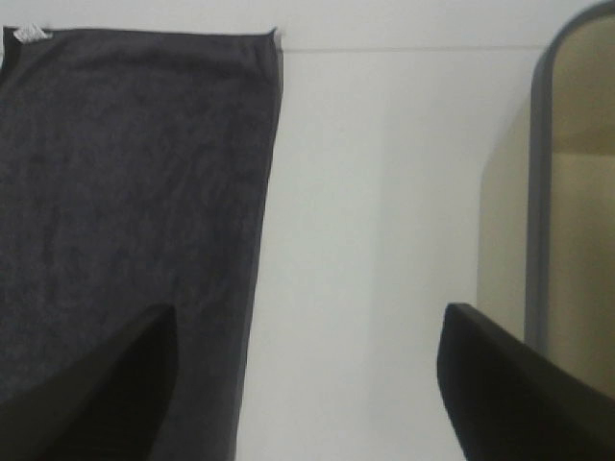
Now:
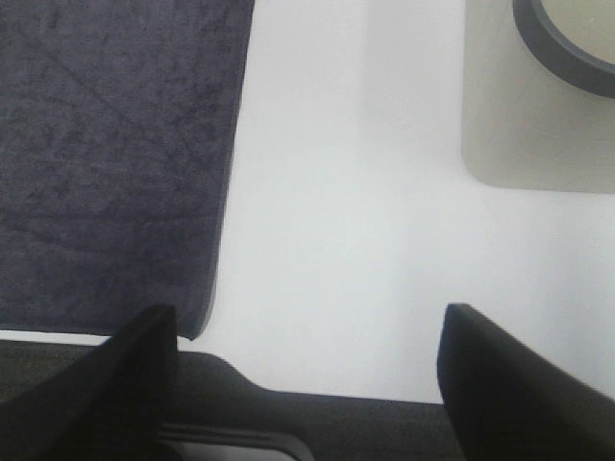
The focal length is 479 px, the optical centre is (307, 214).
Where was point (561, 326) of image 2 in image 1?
out of view
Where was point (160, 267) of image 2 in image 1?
out of view
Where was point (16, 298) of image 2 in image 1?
out of view
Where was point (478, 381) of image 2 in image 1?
on the gripper
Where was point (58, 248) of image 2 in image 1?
out of view
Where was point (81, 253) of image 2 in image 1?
out of view
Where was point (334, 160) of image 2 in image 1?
out of view
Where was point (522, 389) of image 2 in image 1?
on the gripper
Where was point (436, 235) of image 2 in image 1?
out of view
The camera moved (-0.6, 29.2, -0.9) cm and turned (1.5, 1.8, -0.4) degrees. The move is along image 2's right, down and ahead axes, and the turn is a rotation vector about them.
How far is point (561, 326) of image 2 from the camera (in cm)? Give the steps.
Same point in image 1: out of view, so can't triangulate
Estimated depth ≈ 36.9 cm
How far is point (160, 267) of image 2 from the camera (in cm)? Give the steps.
Same point in image 1: out of view, so can't triangulate
Estimated depth ≈ 41.2 cm
